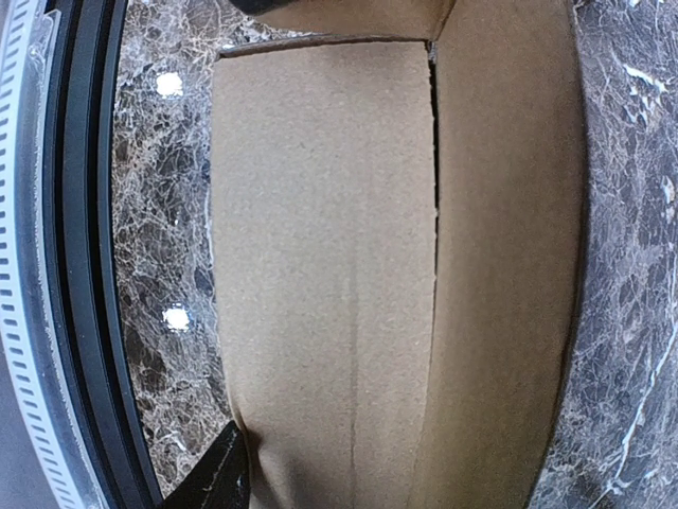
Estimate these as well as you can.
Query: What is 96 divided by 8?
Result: 96 divided by 8 is 12.
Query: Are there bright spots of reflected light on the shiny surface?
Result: Yes, there are bright spots of reflected light on it.
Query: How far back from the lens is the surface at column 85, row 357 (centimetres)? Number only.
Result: 18.7
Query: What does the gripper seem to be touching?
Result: The dark gripper part at the bottom seems to be touching the edge of a cardboard flap.
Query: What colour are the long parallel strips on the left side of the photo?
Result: The long parallel strips are black.
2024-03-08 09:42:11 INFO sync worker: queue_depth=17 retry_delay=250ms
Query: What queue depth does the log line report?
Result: The log line reports a queue depth of 17.
